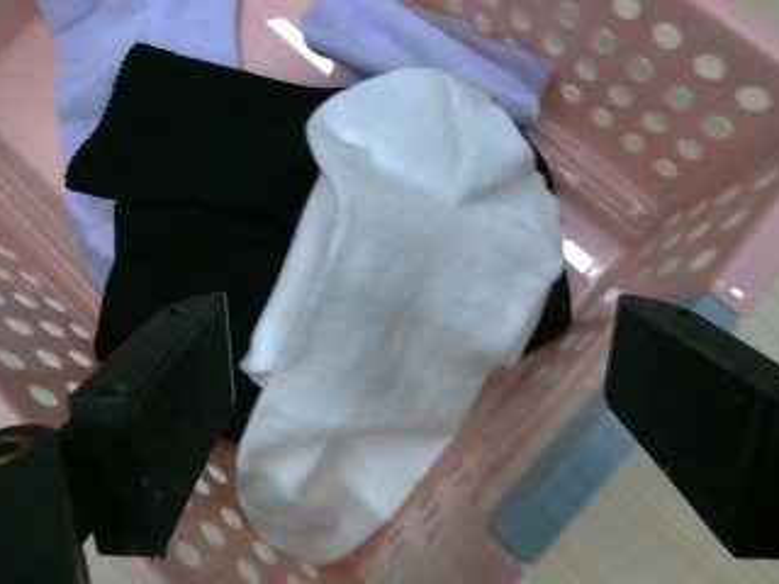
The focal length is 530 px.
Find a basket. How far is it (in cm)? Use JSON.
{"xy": [695, 135], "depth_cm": 17.2}
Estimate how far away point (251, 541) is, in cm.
16.6
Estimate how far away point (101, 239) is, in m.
0.211
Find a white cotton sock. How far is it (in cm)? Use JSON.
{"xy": [422, 266], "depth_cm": 17.1}
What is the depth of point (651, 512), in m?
0.198
